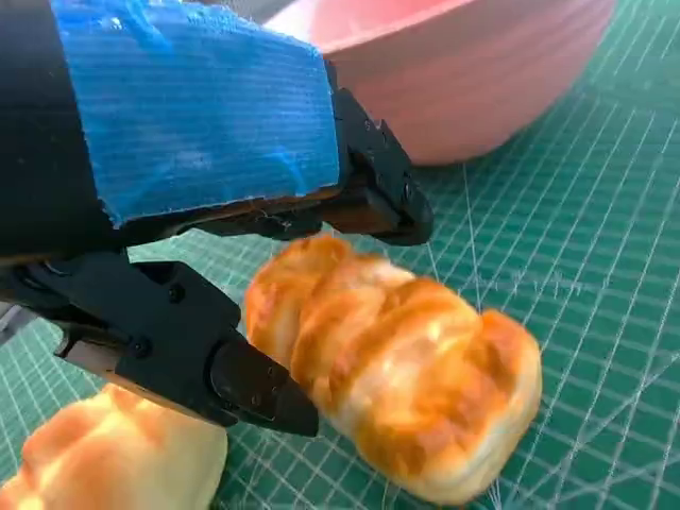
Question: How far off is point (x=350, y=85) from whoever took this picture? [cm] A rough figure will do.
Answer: Roughly 17 centimeters

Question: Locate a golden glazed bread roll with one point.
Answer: (x=404, y=367)

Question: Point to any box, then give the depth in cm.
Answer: This photo doesn't show any box.

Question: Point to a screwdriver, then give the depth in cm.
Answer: This image doesn't seem to have a screwdriver in it.

